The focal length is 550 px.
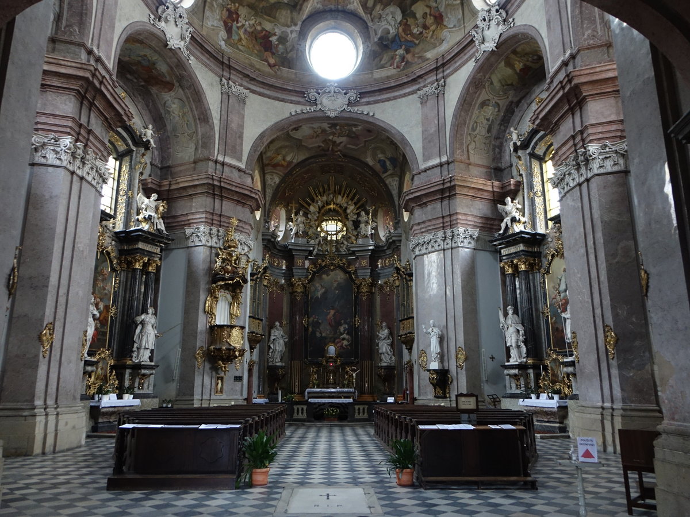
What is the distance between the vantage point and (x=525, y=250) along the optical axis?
1648cm

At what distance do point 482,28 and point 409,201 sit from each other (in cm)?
604

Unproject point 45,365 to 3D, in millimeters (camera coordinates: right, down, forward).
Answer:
(-5394, 1919, 9844)

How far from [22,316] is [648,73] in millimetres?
10289

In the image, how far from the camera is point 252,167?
64.2 ft

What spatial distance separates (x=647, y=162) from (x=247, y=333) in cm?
1546

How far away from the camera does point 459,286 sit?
17250mm

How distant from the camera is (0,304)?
5352mm

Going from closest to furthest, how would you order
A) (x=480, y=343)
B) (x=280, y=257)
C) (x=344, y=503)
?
(x=344, y=503) → (x=480, y=343) → (x=280, y=257)

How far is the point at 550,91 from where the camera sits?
11.9 meters

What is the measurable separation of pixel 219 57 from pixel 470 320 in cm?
1223

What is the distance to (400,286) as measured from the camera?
23406 millimetres

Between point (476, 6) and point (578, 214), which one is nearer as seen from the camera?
point (578, 214)

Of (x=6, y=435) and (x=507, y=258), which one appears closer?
(x=6, y=435)

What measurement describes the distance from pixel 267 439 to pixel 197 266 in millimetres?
10709

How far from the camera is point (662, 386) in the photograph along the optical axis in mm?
5480

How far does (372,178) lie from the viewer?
2561 centimetres

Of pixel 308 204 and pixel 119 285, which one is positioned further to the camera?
pixel 308 204

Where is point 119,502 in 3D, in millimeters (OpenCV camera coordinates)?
(-2549, 2756, 6180)

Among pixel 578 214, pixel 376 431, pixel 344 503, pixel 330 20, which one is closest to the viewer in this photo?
pixel 344 503

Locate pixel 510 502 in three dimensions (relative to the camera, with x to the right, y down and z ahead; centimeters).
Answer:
(187, 276, 618)

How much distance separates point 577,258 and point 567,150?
7.76 feet

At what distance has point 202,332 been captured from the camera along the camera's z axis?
16844mm
